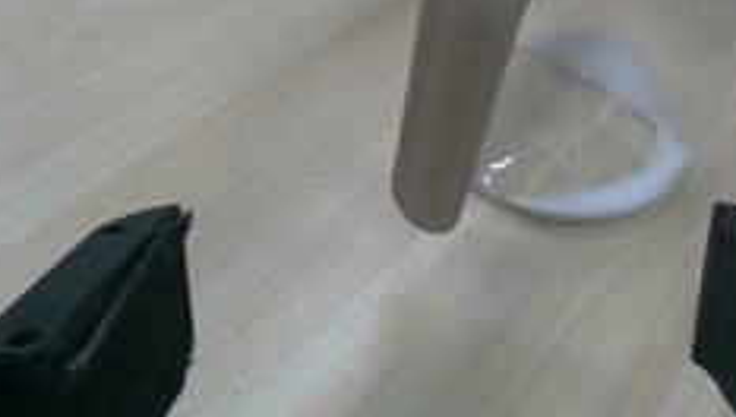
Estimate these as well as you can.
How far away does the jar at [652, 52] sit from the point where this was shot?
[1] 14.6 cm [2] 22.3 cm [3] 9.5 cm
[1] 14.6 cm
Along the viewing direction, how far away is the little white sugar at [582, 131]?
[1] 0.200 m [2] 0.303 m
[1] 0.200 m
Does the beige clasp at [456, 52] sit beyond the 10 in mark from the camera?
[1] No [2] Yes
[1] No
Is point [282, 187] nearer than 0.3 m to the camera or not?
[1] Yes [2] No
[1] Yes
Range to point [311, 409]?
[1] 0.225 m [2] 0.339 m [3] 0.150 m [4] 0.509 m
[3] 0.150 m
